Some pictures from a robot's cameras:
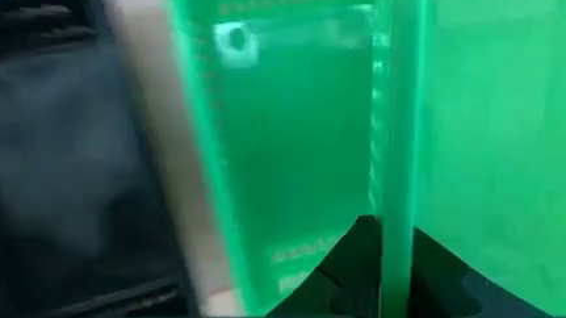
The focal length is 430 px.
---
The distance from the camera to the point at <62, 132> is 9 inches.
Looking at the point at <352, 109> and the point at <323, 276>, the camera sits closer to the point at <323, 276>.
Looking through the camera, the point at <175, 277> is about 10 inches away.
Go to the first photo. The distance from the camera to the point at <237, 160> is 9 inches.
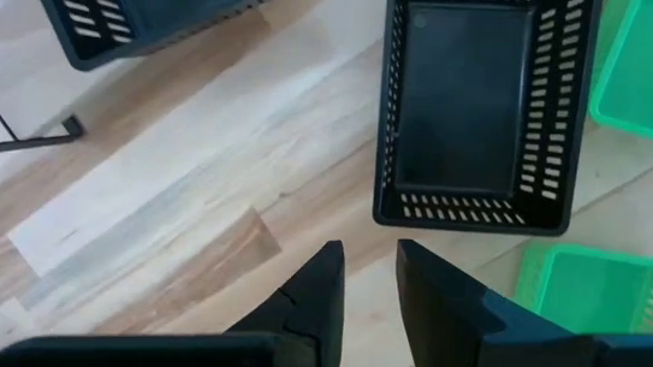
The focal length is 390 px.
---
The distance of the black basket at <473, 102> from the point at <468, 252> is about 4 inches.
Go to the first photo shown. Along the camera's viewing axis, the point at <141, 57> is 9 inches out.
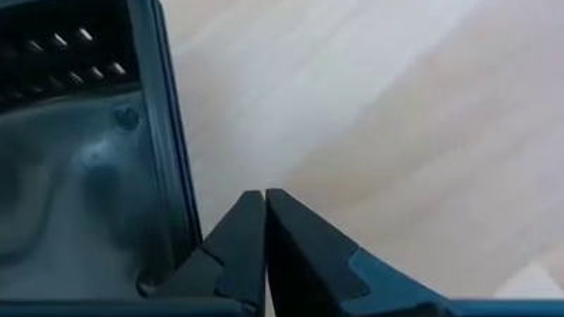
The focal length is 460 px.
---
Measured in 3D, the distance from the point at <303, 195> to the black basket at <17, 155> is 4 inches.
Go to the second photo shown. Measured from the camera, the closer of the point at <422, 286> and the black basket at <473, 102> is the point at <422, 286>.
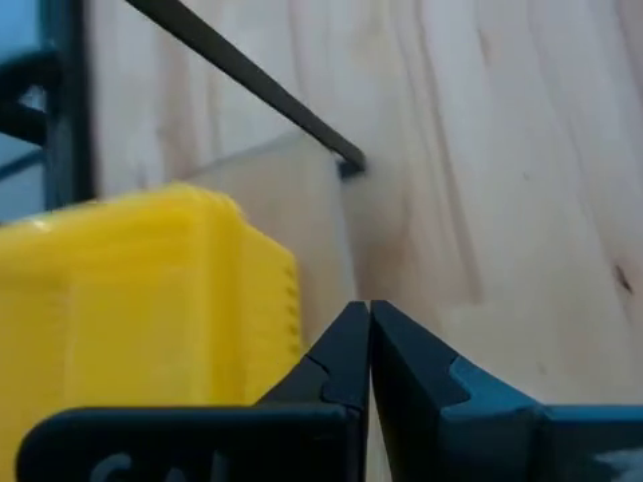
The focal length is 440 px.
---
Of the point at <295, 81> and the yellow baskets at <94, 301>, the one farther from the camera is the point at <295, 81>.
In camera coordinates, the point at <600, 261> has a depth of 7 inches.
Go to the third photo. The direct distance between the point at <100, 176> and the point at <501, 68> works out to 6 inches.
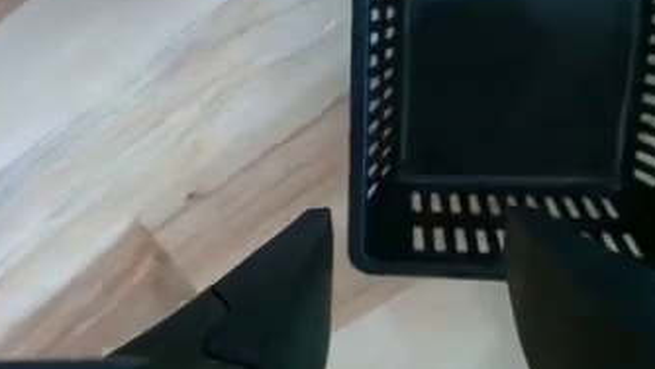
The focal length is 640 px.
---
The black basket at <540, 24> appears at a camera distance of 9 inches.
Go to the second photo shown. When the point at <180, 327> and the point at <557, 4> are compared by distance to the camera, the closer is the point at <557, 4>.
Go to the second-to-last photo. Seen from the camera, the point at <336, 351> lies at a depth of 3 inches.
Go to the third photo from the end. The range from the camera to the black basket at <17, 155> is 6 inches.
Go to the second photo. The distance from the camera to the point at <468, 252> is 11 inches.
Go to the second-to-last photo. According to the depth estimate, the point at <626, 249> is 7 inches from the camera.
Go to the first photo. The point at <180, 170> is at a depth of 10 inches.
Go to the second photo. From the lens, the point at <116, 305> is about 12 inches away.
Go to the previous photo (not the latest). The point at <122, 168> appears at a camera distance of 12 inches.
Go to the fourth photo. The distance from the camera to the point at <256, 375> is 5 inches.
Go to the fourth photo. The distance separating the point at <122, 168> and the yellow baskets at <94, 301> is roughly 5 inches.
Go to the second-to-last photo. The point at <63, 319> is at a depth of 8 inches.
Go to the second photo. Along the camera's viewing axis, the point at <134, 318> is 12 inches out.
